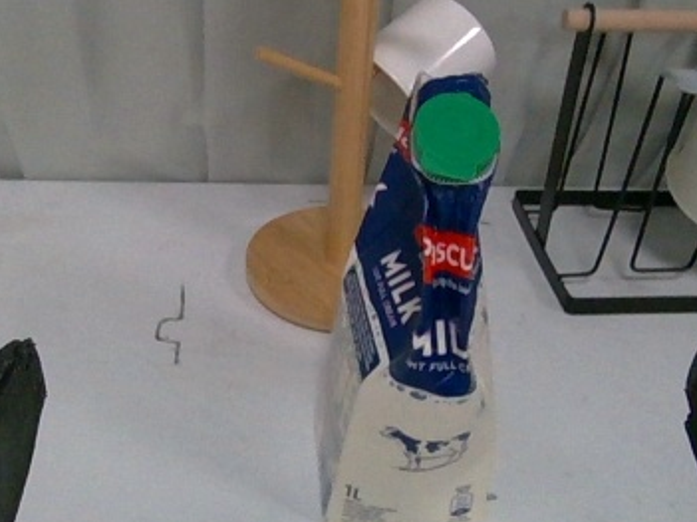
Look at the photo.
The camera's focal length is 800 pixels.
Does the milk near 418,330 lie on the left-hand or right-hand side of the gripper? right
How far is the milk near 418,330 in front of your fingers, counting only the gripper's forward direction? about 4.8 in
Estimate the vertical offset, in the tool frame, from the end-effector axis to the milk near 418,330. 4.0 in down
